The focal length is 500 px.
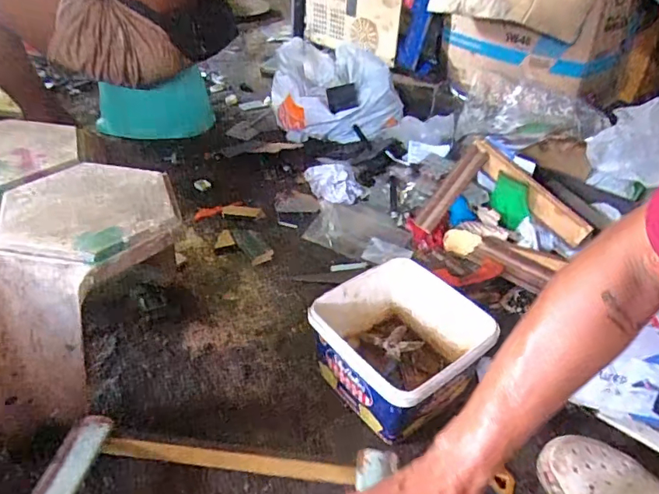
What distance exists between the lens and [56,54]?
1051 millimetres

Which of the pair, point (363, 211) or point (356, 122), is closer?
point (363, 211)

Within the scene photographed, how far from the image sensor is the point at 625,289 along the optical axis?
39.8 cm

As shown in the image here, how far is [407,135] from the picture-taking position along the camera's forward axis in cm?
115.9

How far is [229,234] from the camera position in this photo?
3.242 ft

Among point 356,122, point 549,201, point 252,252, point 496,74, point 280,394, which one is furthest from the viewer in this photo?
point 356,122

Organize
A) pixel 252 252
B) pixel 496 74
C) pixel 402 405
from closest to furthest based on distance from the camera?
1. pixel 402 405
2. pixel 252 252
3. pixel 496 74

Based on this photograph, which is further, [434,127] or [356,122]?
[356,122]

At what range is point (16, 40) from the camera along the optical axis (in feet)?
3.575

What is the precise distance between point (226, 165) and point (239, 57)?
0.824m

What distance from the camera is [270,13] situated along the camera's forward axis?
2.317m

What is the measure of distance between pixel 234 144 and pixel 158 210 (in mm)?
761

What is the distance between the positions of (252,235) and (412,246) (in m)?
0.316

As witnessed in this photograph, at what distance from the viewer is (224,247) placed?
3.170ft

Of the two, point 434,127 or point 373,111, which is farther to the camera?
point 373,111

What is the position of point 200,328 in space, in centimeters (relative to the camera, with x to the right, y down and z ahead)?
(-20.1, 12.7, 77.7)

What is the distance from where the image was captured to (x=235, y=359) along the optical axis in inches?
29.13

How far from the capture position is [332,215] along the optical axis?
102.3 cm

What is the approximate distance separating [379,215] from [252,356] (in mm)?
412

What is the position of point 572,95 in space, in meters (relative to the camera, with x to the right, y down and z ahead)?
(0.502, -0.314, 1.034)

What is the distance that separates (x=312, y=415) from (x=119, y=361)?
28.7 centimetres

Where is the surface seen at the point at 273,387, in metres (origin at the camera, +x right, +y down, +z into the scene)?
(-0.079, 0.199, 0.709)

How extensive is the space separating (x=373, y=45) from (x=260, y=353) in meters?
0.961
